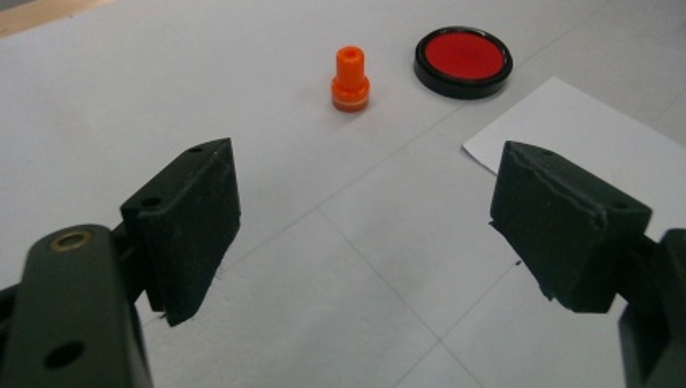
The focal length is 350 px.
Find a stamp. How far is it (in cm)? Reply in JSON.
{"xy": [351, 78], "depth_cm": 21.7}
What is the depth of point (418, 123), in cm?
22.7
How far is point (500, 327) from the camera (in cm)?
15.6
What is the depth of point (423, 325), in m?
0.157
